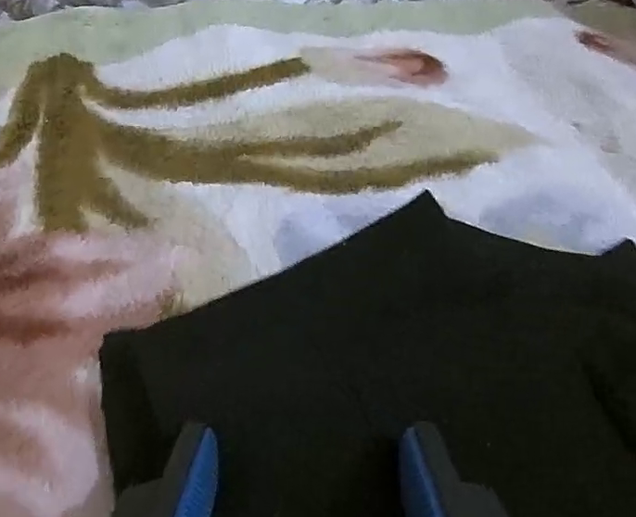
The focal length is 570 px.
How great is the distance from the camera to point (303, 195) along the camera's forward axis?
0.234 meters

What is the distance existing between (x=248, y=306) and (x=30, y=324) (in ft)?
0.250

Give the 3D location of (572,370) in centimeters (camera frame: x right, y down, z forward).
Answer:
(8.2, 3.5, 16.8)

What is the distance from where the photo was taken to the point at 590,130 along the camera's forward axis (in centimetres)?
30.3

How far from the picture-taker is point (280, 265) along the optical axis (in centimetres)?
20.6

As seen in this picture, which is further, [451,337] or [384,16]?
[384,16]

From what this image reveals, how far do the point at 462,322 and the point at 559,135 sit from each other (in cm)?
17.4

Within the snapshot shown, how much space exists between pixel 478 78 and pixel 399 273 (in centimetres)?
19.6

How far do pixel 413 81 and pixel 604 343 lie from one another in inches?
7.40

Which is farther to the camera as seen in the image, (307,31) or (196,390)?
(307,31)

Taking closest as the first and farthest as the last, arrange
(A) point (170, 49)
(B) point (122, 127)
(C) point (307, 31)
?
(B) point (122, 127)
(A) point (170, 49)
(C) point (307, 31)

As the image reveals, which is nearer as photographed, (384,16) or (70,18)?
(70,18)

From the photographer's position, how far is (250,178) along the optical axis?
23.9cm

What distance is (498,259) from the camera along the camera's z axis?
19.4 centimetres

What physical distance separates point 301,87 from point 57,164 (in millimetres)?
123

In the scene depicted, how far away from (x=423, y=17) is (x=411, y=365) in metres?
0.307

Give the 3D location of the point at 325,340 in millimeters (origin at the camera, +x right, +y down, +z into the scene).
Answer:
(2, 24, 163)

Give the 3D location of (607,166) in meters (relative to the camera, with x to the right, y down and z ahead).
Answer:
(0.159, -0.052, 0.282)

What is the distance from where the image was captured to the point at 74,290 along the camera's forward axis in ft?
0.622

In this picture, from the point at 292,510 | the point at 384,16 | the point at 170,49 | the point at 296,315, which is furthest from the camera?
the point at 384,16

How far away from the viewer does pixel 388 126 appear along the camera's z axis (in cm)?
26.0

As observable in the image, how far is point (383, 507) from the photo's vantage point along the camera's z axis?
0.127 meters

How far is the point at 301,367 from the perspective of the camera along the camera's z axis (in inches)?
6.04
